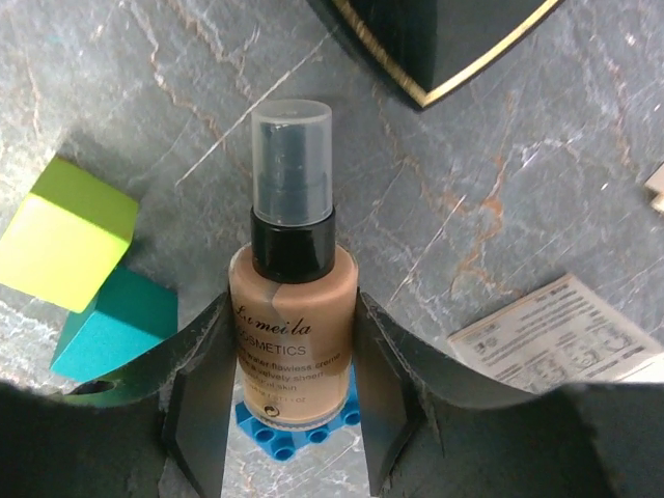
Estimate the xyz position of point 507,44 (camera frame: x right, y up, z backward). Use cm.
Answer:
(4.2, 5.0, -11.2)

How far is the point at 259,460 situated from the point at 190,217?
0.126 m

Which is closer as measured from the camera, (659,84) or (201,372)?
(201,372)

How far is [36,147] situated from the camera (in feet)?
0.358

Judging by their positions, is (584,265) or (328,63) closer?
(328,63)

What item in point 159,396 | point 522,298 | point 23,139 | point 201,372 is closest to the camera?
point 159,396

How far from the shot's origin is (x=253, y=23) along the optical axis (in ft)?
0.359

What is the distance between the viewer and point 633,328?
0.161m

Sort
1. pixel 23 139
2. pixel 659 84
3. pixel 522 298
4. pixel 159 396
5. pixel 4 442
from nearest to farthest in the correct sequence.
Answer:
pixel 4 442
pixel 159 396
pixel 23 139
pixel 659 84
pixel 522 298

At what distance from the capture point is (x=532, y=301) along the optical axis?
18.5 cm

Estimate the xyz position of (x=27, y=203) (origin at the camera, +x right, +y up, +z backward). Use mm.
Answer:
(-66, 10, -93)

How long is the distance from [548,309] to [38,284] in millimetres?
173

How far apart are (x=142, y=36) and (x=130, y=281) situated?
0.222 feet

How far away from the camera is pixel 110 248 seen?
0.103 meters

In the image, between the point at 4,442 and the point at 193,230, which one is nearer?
the point at 4,442

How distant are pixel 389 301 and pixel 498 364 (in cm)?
4.8

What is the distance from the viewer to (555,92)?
0.144 meters

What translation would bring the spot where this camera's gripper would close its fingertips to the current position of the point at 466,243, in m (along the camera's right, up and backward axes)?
(0.061, 0.019, -0.017)

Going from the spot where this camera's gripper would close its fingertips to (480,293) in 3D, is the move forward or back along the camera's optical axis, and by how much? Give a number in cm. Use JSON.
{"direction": "forward", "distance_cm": 3.3}

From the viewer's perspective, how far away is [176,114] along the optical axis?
4.53 inches

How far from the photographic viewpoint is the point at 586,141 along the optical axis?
0.157 meters

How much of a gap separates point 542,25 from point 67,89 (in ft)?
0.424

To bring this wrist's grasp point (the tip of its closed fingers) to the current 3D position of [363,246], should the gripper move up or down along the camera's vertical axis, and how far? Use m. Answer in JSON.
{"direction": "up", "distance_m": 0.018}

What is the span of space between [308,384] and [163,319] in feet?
0.152

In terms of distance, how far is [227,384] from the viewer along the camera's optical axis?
0.110 metres

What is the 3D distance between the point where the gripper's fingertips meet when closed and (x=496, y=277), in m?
0.083

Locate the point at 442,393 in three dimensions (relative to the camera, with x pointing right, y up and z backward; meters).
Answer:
(0.016, -0.022, -0.068)
